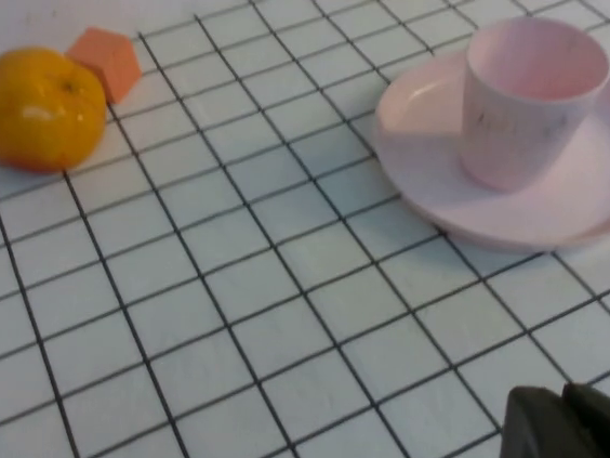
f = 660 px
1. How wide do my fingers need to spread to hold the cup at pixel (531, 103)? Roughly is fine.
roughly 71 millimetres
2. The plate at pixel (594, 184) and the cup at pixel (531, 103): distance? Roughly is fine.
Best guess: 101 millimetres.
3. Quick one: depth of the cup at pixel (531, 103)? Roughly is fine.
Around 351 millimetres.
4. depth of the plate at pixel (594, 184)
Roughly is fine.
It's roughly 421 millimetres from the lens.
